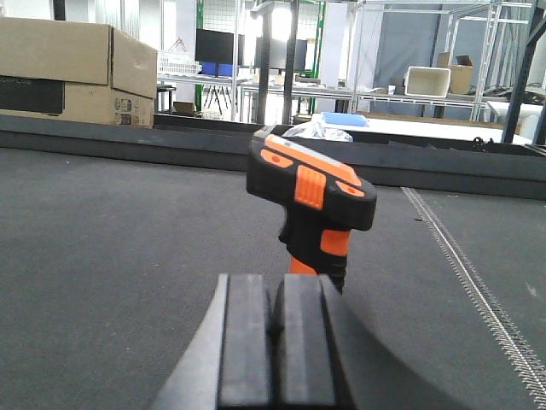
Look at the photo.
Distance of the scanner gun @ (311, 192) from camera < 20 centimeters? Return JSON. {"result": false}
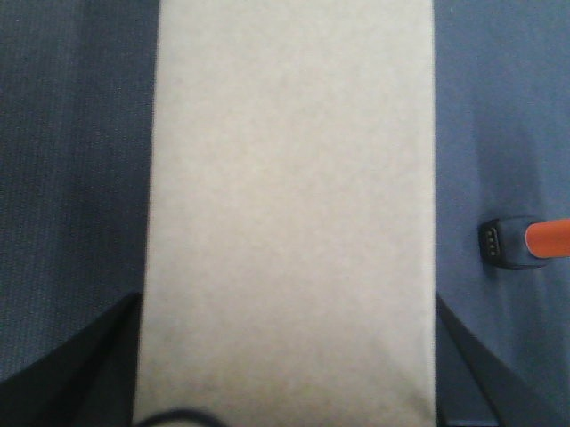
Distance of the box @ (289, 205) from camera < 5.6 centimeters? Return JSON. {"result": false}
